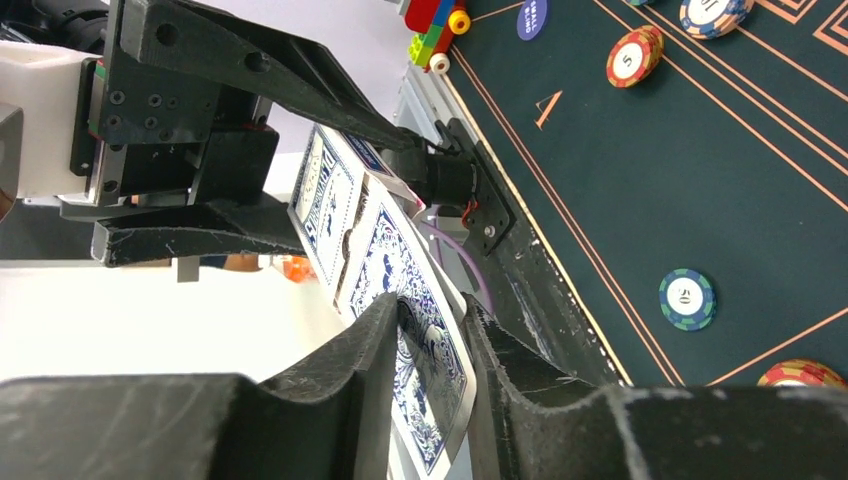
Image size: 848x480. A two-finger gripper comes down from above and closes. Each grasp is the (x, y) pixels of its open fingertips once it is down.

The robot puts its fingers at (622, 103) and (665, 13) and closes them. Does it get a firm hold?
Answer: Yes

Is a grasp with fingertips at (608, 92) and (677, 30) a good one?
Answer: Yes

